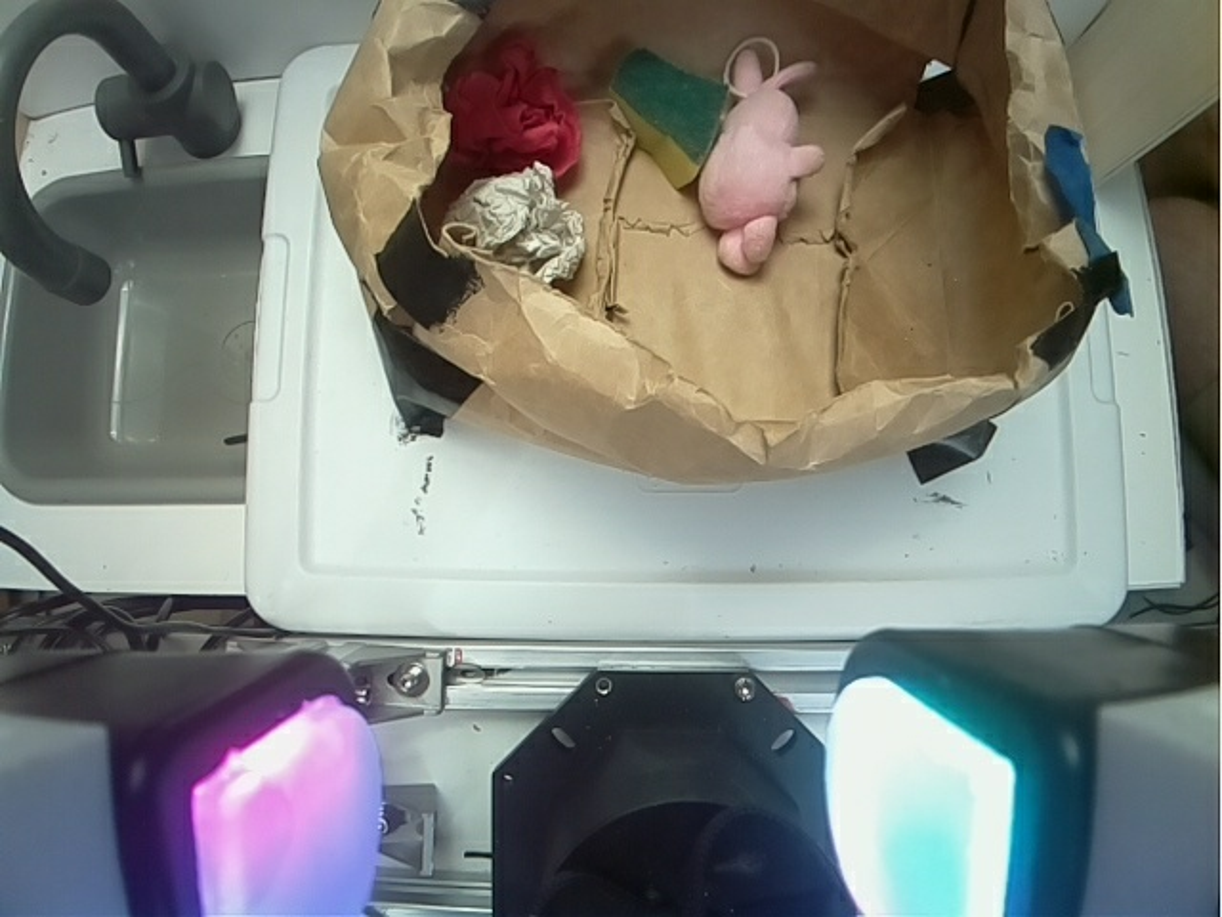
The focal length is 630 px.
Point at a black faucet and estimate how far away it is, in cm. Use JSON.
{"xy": [188, 111], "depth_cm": 30.3}
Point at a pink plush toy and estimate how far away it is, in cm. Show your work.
Location: (758, 138)
Edges: (735, 274), (787, 68)
Size in the image = sqrt((787 - 735)^2 + (274 - 68)^2) = 212 px
True size ≈ 9.6 cm
Distance from the camera = focal length * true size / size in the image = 630 * 9.6 / 212 = 28.5 cm
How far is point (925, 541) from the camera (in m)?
0.279
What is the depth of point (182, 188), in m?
0.338
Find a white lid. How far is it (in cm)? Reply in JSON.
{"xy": [669, 545], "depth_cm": 28.4}
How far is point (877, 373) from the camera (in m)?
0.281
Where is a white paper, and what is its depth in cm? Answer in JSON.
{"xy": [520, 220], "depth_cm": 24.8}
